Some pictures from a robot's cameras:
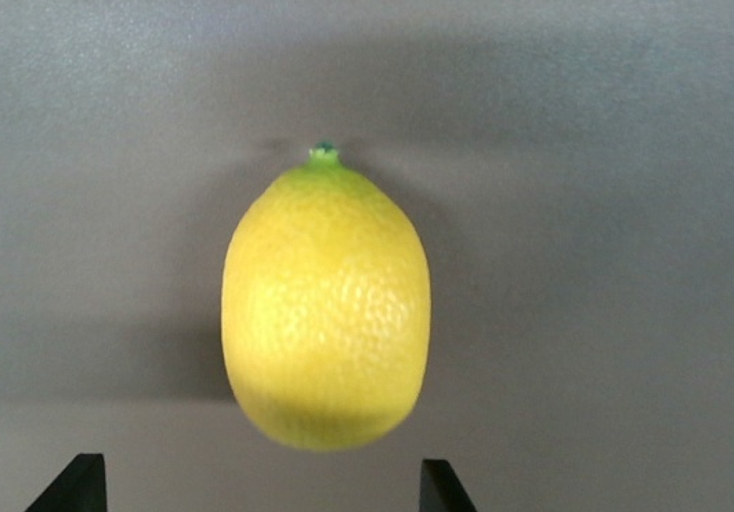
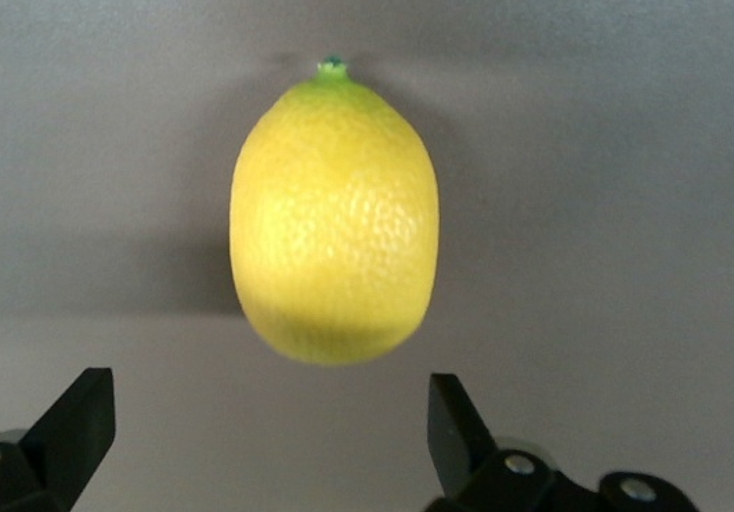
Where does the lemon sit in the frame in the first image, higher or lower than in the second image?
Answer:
lower
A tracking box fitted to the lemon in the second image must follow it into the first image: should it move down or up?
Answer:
down
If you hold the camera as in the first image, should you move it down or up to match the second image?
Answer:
down
